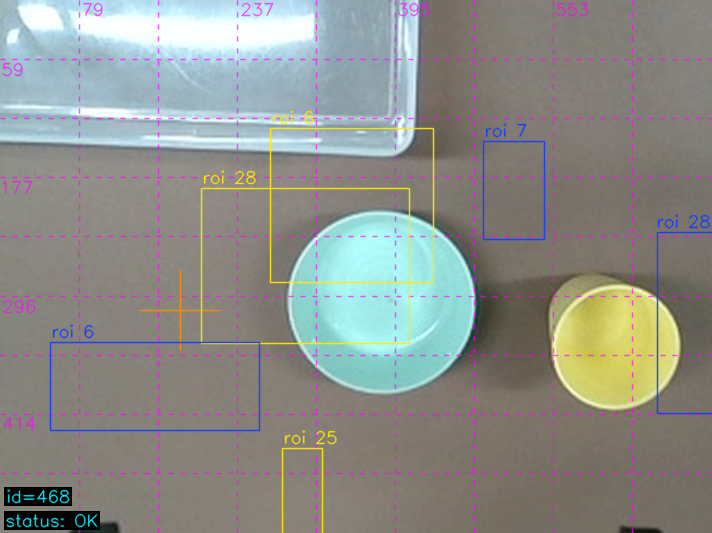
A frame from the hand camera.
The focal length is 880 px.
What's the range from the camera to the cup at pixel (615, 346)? 56.5 centimetres.
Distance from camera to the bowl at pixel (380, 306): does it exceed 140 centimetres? No.
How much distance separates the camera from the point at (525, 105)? 56.8 centimetres.
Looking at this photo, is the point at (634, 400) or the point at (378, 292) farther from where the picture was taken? The point at (378, 292).
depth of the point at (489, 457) 61.9 centimetres.
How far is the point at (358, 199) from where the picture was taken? 58.9 centimetres.
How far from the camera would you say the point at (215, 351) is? 61.7 centimetres.
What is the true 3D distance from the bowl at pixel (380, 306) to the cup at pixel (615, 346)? 16.0 centimetres.
